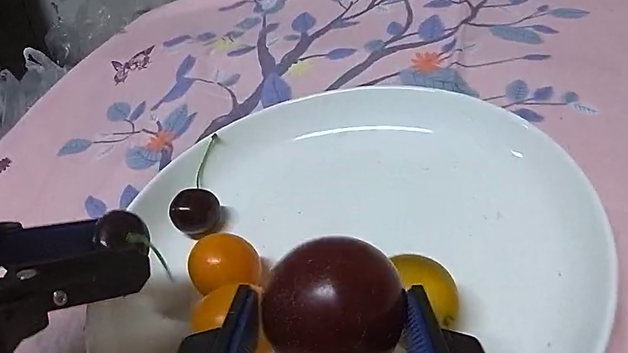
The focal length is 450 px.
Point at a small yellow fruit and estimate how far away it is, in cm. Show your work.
Position in the image: (416, 272)
Edge pixels: (401, 254), (457, 312)
Size in pixels = sqrt((457 - 401)^2 + (312 - 254)^2) = 81 px
Actual size: about 3.2 cm
Distance = focal length * actual size / size in pixels = 450 * 3.2 / 81 = 17.8 cm
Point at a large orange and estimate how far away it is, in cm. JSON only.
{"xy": [219, 258], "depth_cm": 20.1}
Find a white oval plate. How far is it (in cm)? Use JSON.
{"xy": [408, 170], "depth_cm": 26.3}
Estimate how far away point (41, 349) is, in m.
0.221
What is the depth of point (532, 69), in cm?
32.4
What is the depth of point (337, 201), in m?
0.261
